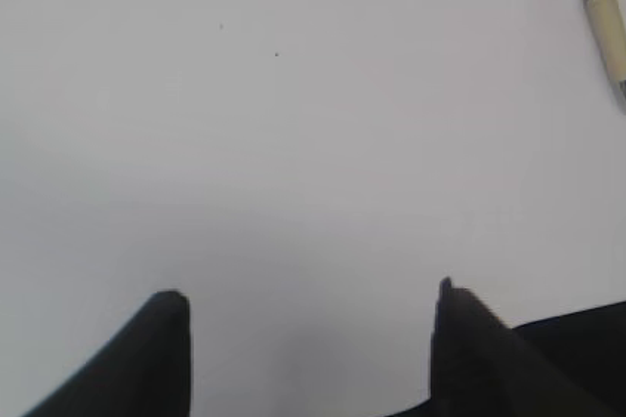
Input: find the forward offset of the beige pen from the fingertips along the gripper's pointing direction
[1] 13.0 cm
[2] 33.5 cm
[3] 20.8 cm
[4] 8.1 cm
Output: 3
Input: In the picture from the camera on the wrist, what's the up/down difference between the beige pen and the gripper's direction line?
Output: up by 0.4 cm
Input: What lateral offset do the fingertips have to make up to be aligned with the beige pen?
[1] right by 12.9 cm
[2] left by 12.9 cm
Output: 1
